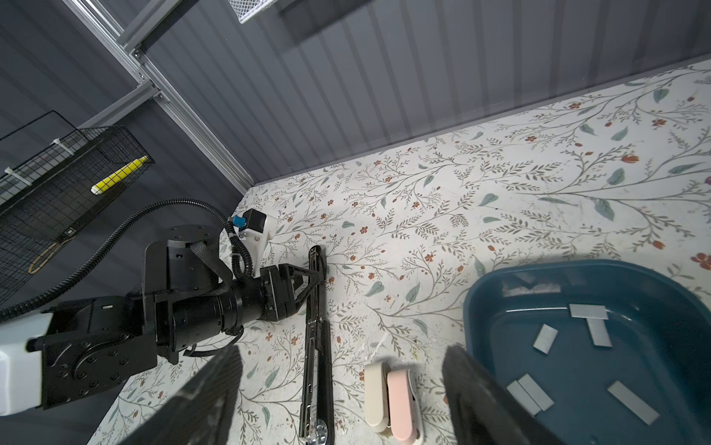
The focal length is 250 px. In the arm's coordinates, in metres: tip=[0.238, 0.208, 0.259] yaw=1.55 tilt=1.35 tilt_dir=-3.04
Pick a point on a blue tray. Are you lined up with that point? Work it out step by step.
Blue tray: at (473, 308)
Going straight down, the gripper lands: below the image
Error right in the image ≈ 0.061 m
Error up in the image ≈ 0.099 m
Image right, in the arm's axes = (cos(yaw), sin(yaw)) = (cos(1.55), sin(1.55)) = (0.021, 1.000)
Image up, in the arm's axes = (-sin(yaw), cos(yaw)) = (-1.000, 0.021)
Move = error right × image right + error up × image up = 0.061 × (0.021, 1.000) + 0.099 × (-1.000, 0.021) = (-0.098, 0.063) m
Goal = tip + move = (0.238, 0.208) + (-0.098, 0.063) = (0.140, 0.271) m
Length of the move = √((-0.098)² + 0.063²) = 0.117 m
Lined up (within 0.02 m)? 0.117 ≥ 0.02, so no
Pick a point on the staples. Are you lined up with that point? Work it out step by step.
Staples: at (545, 338)
Going straight down, the gripper lands: below the image
Error right in the image ≈ 0.116 m
Error up in the image ≈ 0.076 m
Image right, in the arm's axes = (cos(yaw), sin(yaw)) = (cos(1.55), sin(1.55)) = (0.021, 1.000)
Image up, in the arm's axes = (-sin(yaw), cos(yaw)) = (-1.000, 0.021)
Move = error right × image right + error up × image up = 0.116 × (0.021, 1.000) + 0.076 × (-1.000, 0.021) = (-0.074, 0.118) m
Goal = tip + move = (0.238, 0.208) + (-0.074, 0.118) = (0.164, 0.326) m
Length of the move = √((-0.074)² + 0.118²) = 0.139 m
Lined up (within 0.02 m)? 0.139 ≥ 0.02, so no
